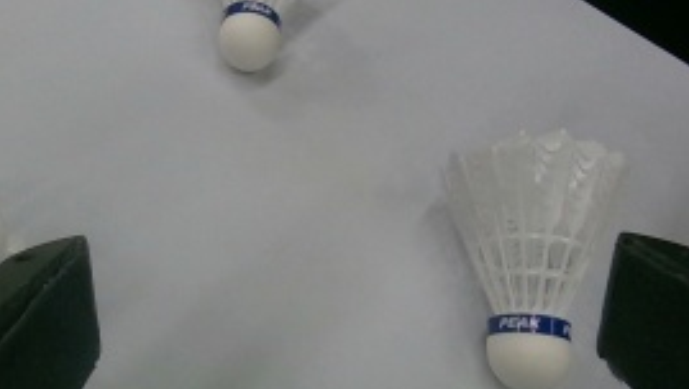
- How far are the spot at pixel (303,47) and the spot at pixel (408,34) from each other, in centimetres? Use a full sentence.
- In the real scene, the spot at pixel (303,47) and the spot at pixel (408,34) are separated by 6.5 centimetres, point to point.
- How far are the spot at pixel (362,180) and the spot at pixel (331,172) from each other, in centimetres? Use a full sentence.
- In the real scene, the spot at pixel (362,180) and the spot at pixel (331,172) are separated by 1.3 centimetres, point to point.
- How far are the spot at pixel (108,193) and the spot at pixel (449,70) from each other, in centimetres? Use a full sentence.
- In the real scene, the spot at pixel (108,193) and the spot at pixel (449,70) are separated by 18.5 centimetres, point to point.
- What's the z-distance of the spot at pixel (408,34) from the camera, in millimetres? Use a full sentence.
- The spot at pixel (408,34) has a depth from the camera of 303 millimetres.
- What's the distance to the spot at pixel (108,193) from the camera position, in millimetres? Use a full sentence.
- The range from the camera to the spot at pixel (108,193) is 184 millimetres.
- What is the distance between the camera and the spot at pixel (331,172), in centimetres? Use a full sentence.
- The range from the camera to the spot at pixel (331,172) is 22.3 centimetres.
